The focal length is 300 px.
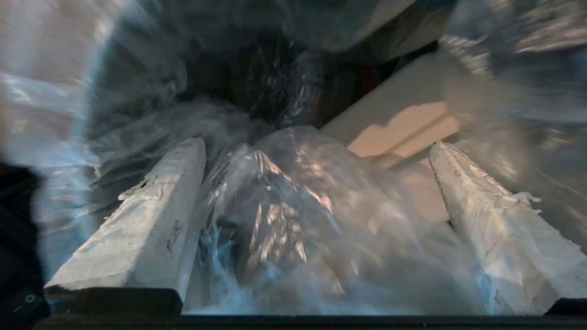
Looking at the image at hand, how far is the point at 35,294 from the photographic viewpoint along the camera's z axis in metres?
0.262

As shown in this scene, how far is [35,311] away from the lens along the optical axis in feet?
0.839

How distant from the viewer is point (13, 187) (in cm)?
31.1
